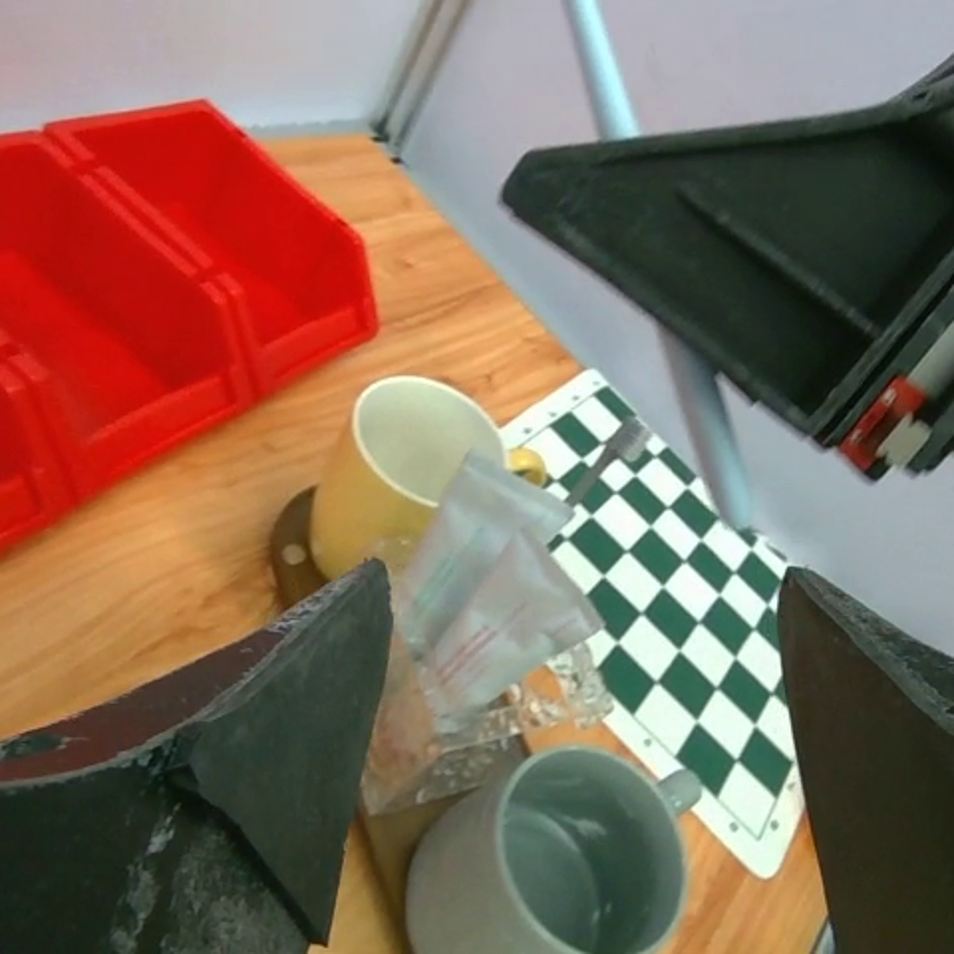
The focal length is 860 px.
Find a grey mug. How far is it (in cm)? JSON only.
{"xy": [549, 863], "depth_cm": 41.1}
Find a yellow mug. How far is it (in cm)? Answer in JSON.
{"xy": [420, 426], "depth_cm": 44.5}
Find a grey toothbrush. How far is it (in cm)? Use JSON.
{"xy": [627, 446], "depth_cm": 69.1}
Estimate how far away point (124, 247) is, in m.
0.467
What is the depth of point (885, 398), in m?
0.169
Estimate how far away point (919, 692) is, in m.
0.091
